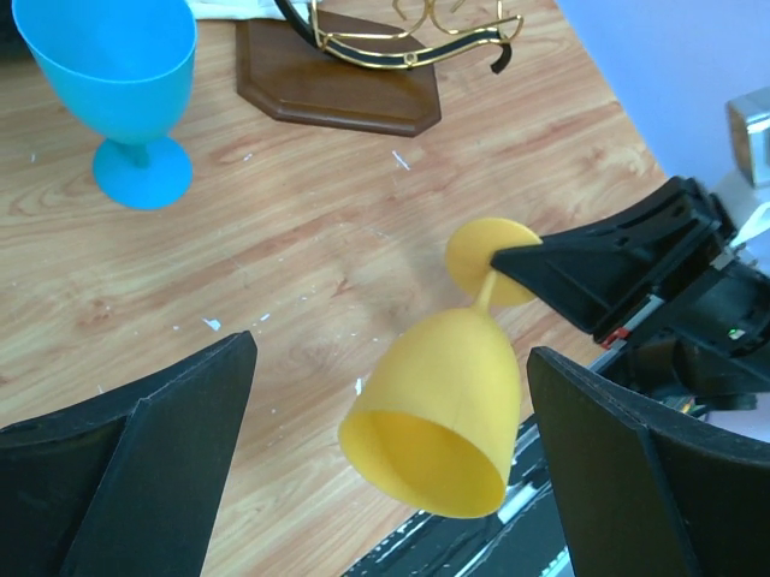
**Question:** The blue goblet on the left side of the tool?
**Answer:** yes

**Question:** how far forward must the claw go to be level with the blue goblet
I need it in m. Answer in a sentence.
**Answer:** It's 0.226 m.

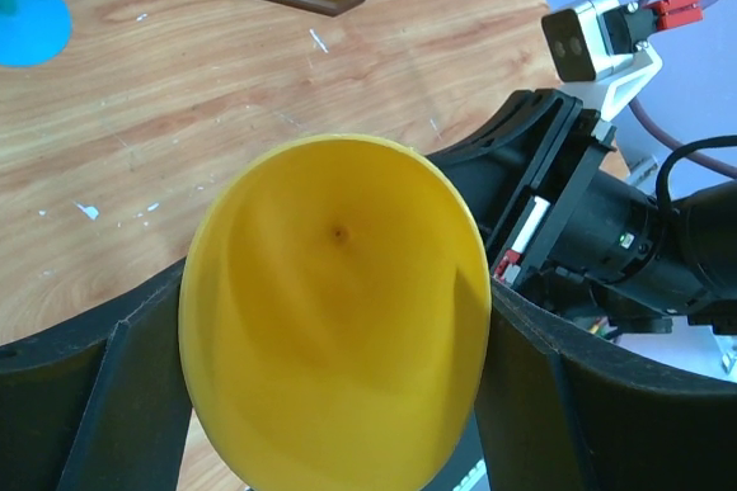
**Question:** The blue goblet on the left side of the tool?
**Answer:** yes

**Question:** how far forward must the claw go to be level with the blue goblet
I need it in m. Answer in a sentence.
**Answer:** It's 0.230 m.

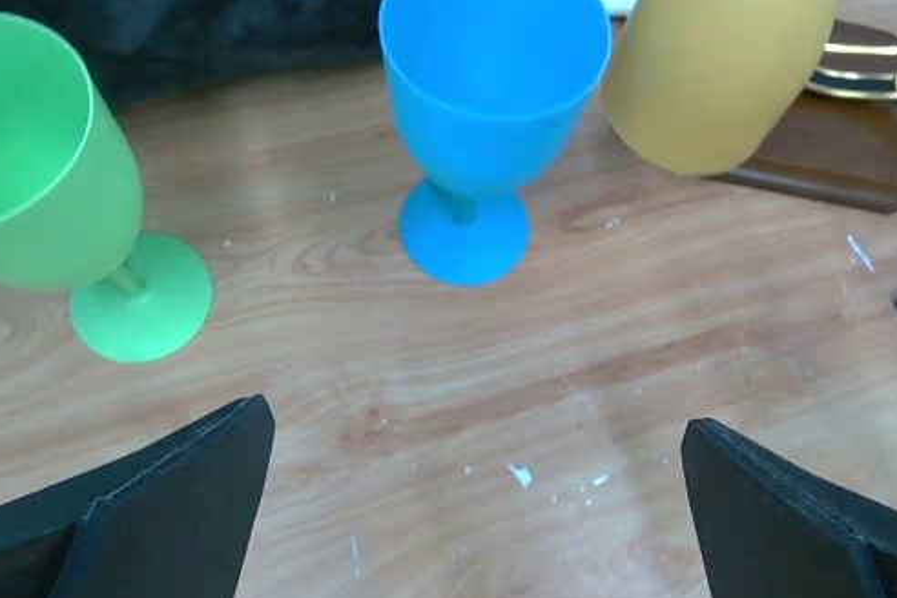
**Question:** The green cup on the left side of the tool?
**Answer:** yes

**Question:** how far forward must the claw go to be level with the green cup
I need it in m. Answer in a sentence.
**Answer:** It's 0.158 m.

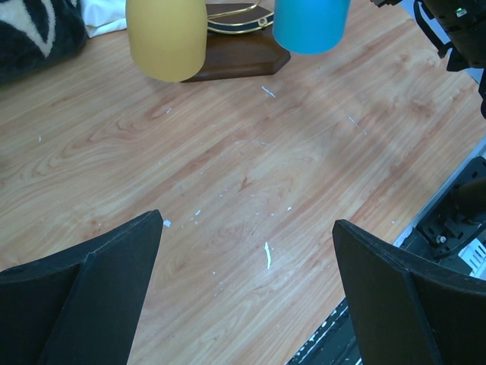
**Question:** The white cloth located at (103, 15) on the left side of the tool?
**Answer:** yes

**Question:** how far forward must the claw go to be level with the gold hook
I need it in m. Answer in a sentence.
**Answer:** It's 0.417 m.

